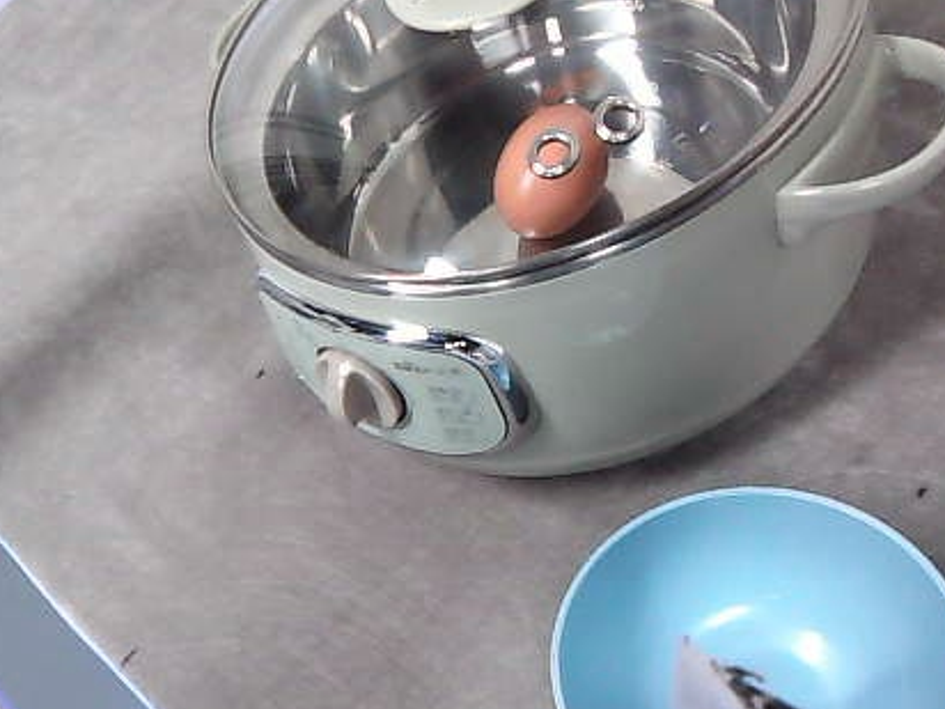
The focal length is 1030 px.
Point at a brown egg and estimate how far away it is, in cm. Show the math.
Position in the image: (540, 207)
Edge pixels: (513, 133), (588, 207)
Span in the image = sqrt((588 - 513)**2 + (207 - 133)**2) = 105 px
True span ~ 4.3 cm
Depth = focal length * true span / span in the image = 1030 * 4.3 / 105 = 42.2 cm
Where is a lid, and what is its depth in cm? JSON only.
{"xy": [363, 122], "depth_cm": 46.5}
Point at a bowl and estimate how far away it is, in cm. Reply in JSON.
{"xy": [785, 581], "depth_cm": 35.5}
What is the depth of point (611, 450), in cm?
39.1
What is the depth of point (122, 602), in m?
0.49
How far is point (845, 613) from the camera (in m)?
0.35
